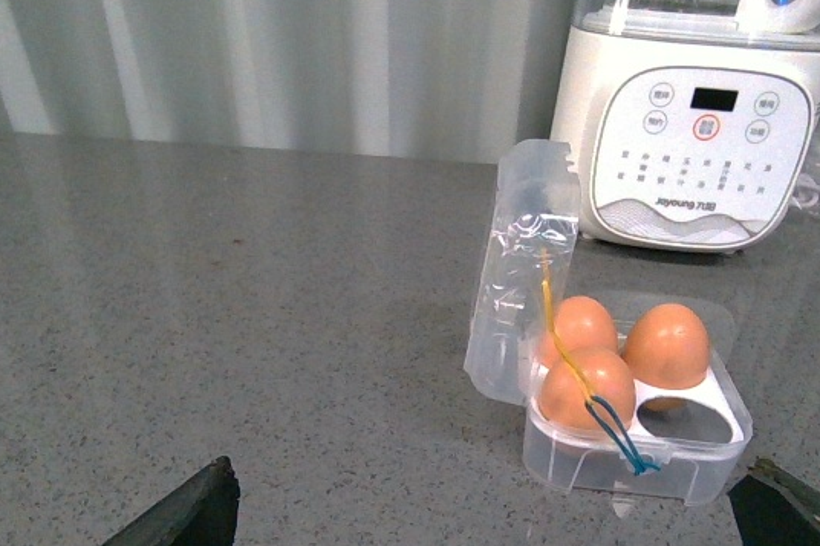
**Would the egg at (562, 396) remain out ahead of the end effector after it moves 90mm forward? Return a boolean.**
True

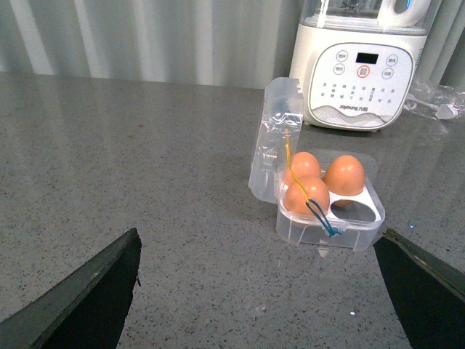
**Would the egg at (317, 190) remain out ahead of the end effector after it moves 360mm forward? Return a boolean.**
False

